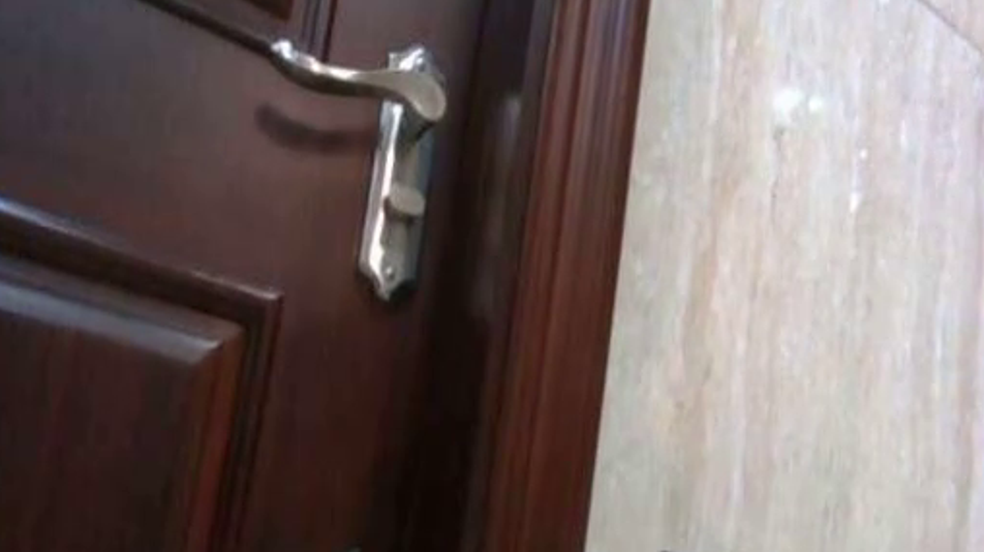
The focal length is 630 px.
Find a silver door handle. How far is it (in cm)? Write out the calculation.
Pixel: (417, 90)
Edges: (276, 42), (444, 108)
Apparent size = √((444 - 276)² + (108 - 42)²) = 180 px
Physical size ≈ 11.2 cm
Distance from the camera = focal length · physical size / apparent size = 630 · 11.2 / 180 = 39.2 cm
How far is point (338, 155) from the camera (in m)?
0.447
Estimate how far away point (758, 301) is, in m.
0.470
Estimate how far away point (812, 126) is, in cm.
50.5
